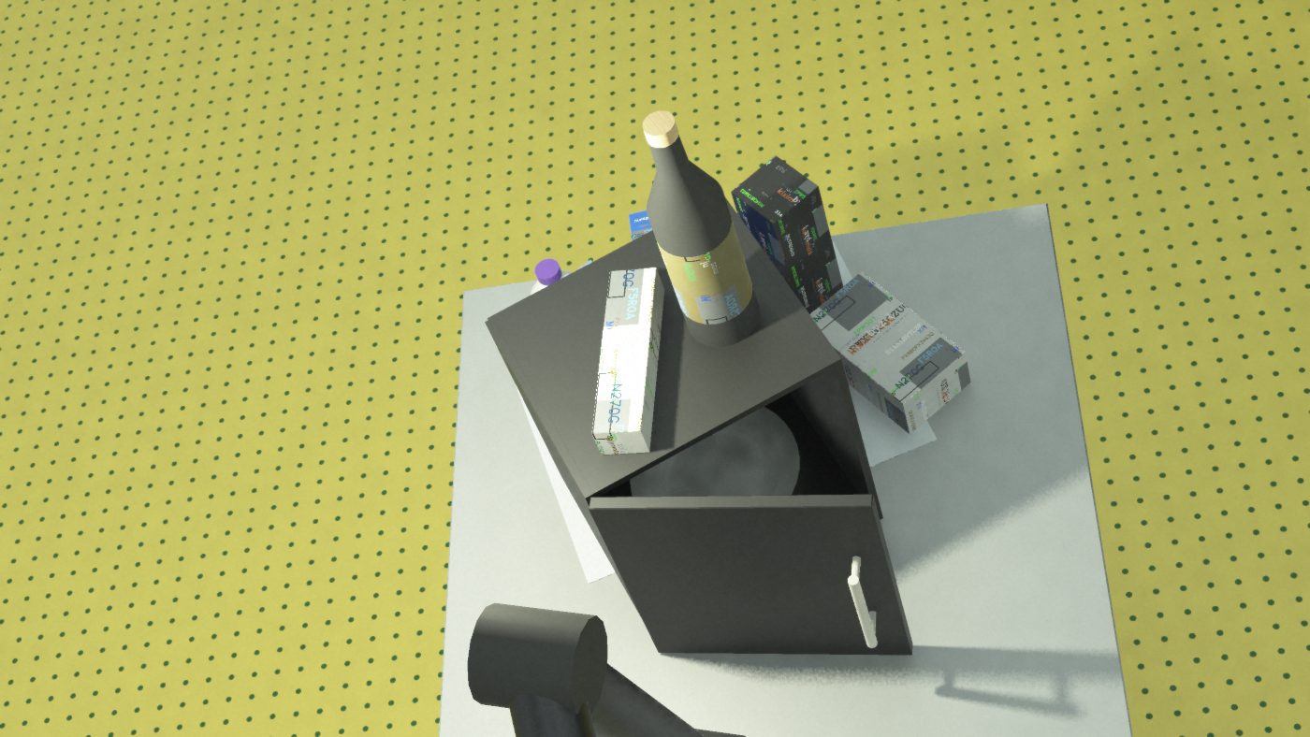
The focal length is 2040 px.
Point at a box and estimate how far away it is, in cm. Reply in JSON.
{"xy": [791, 229], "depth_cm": 232.1}
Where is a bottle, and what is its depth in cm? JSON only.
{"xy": [698, 241], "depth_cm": 193.1}
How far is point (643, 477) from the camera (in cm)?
235.1
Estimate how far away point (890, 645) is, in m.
2.155
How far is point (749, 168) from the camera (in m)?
3.463
